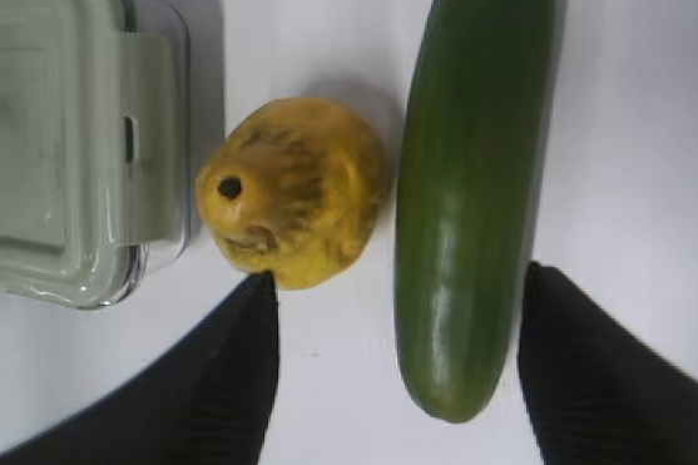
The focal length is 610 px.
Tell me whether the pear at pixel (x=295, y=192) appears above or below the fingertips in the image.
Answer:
above
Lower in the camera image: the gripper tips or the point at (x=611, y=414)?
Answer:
the point at (x=611, y=414)
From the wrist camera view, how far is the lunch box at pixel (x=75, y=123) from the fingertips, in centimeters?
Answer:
18 centimeters
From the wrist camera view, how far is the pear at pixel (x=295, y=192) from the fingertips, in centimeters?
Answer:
8 centimeters
